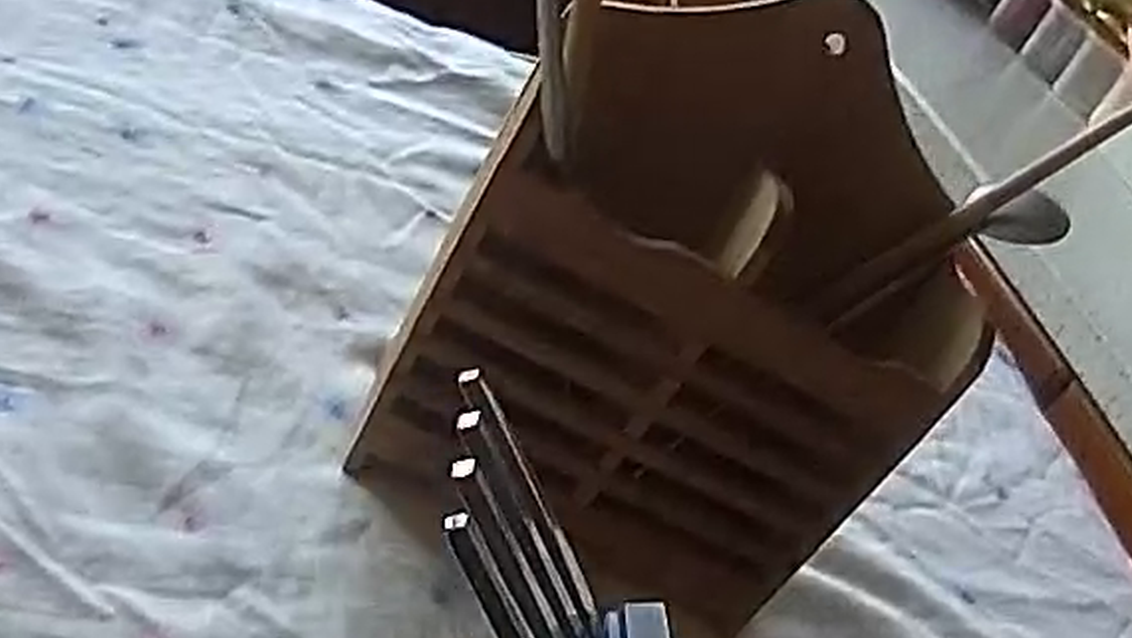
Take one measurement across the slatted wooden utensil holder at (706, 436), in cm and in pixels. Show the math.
Actual size ≈ 15.7 cm
Opposite edges: (478, 173), (953, 401)
Size in pixels = sqrt((953 - 478)^2 + (401 - 173)^2) = 527 px
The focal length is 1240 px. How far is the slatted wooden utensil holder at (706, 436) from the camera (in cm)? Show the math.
Distance from the camera = focal length * actual size / size in pixels = 1240 * 15.7 / 527 = 36.9 cm
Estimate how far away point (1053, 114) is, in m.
1.180
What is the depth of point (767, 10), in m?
0.375
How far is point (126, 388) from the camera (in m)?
0.371
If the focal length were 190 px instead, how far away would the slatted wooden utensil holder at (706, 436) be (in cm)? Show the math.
Distance from the camera = focal length * actual size / size in pixels = 190 * 15.7 / 527 = 5.7 cm
